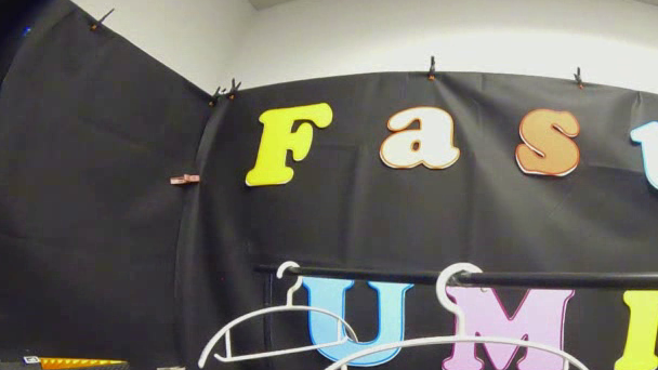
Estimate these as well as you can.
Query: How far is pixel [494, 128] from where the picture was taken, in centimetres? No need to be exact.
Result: 90
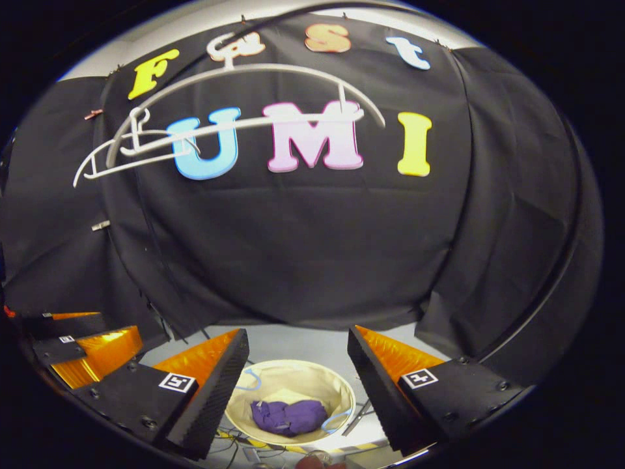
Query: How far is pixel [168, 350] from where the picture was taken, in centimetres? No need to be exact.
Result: 93
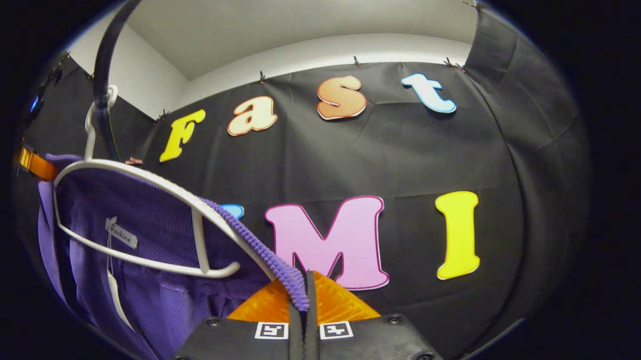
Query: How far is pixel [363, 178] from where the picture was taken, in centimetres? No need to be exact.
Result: 57
